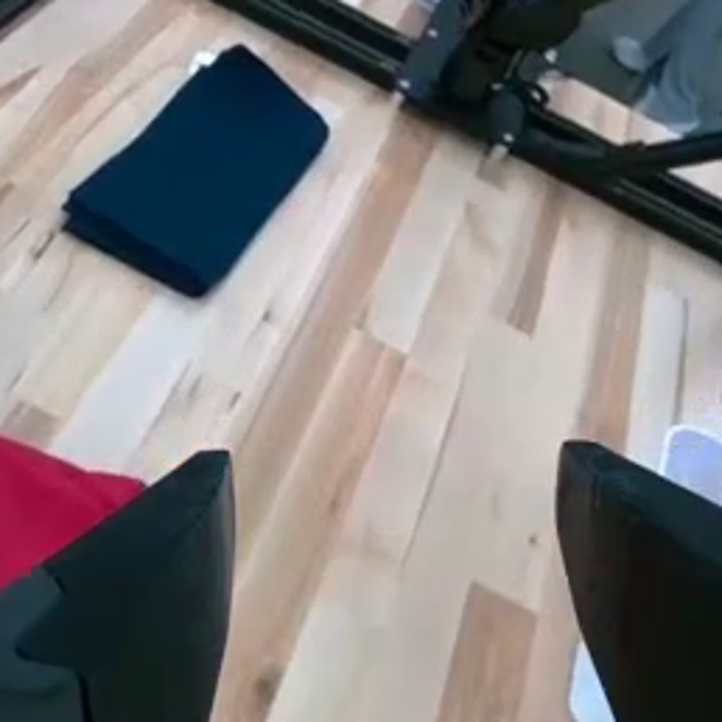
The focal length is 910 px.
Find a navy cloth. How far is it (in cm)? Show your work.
Pixel: (172, 205)
Edges: (147, 129), (255, 231)
Apparent span = √((255 - 147)² + (231 - 129)²) = 149 px
True span ≈ 11.8 cm
Distance = focal length · true span / apparent span = 910 · 11.8 / 149 = 72.1 cm
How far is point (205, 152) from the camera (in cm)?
70.7
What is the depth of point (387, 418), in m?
0.62
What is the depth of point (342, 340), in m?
0.65
